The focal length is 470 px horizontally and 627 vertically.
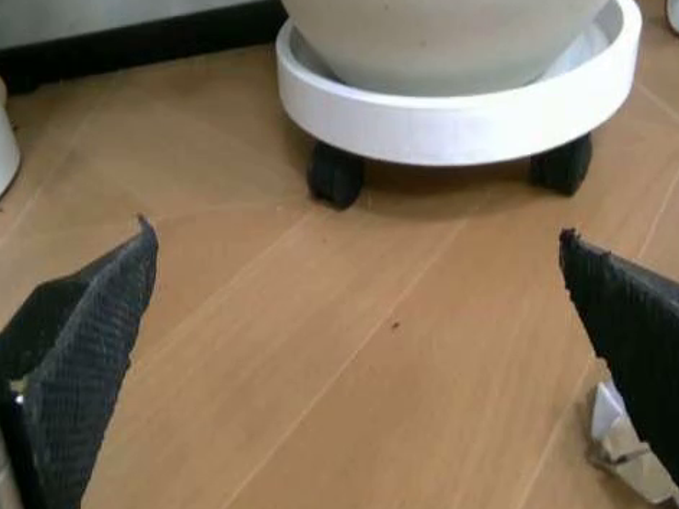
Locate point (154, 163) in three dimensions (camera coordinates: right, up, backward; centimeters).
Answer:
(-25.0, 9.2, -61.4)

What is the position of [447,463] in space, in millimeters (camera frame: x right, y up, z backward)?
(70, -103, -314)

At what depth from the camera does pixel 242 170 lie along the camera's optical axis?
578 millimetres

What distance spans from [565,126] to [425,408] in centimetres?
22.6

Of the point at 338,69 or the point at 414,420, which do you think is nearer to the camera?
the point at 414,420

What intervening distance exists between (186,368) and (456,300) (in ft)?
0.757

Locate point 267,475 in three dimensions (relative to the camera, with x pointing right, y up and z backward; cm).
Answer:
(-5.0, -11.3, -31.9)

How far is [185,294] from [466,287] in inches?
10.21

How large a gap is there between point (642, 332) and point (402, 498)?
237mm

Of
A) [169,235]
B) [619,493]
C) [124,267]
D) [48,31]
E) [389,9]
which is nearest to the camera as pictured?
[124,267]

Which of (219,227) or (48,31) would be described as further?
(48,31)

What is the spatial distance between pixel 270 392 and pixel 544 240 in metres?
0.270

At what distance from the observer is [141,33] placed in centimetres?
85.7

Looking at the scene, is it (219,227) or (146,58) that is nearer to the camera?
(219,227)

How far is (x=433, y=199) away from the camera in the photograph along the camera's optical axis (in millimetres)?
498

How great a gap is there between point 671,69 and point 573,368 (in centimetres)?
44.8

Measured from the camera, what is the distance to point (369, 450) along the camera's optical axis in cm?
32.5

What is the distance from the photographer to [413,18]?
1.259 feet

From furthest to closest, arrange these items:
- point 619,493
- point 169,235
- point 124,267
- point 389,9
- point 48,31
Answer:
point 48,31 → point 169,235 → point 389,9 → point 619,493 → point 124,267

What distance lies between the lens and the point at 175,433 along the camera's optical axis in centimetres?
34.6

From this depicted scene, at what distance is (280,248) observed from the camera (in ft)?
1.546

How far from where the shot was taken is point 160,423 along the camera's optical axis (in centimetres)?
35.1

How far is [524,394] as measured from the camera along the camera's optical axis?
343 mm
